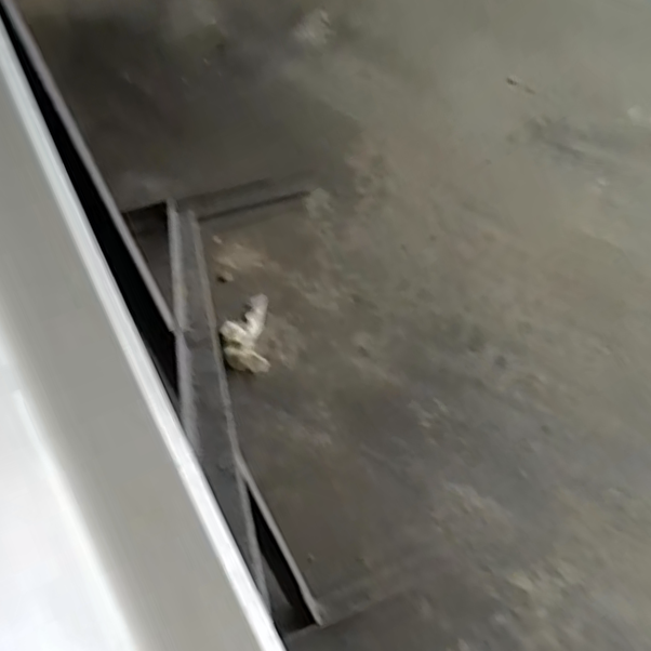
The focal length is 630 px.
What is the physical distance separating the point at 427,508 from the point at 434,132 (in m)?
0.84

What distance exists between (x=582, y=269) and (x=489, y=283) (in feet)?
0.71

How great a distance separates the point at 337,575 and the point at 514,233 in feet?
2.67

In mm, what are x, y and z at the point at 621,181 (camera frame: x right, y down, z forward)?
(666, -325, 1427)

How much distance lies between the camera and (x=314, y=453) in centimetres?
123.3

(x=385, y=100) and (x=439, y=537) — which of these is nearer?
(x=439, y=537)

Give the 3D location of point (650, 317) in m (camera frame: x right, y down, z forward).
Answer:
(0.696, -0.017, 1.359)

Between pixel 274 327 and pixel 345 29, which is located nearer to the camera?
pixel 274 327

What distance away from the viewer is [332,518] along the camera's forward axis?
3.929 ft

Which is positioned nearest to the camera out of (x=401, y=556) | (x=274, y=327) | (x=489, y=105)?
(x=401, y=556)

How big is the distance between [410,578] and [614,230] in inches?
34.37

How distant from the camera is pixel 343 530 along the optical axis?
119.2 centimetres

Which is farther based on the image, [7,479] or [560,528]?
[560,528]

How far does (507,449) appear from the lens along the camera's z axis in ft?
4.15

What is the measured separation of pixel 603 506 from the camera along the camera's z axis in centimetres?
123.1

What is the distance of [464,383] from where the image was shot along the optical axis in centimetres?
128.7

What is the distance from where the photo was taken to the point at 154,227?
4.475 ft

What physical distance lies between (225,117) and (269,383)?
703 mm

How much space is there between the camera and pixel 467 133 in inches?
57.70

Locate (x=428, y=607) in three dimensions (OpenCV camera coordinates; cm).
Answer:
(19.0, 51.7, 116.5)

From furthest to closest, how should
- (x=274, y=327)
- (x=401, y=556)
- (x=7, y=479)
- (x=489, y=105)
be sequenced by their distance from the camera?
1. (x=489, y=105)
2. (x=274, y=327)
3. (x=401, y=556)
4. (x=7, y=479)

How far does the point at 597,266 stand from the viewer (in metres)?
1.40

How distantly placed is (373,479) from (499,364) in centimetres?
35.1
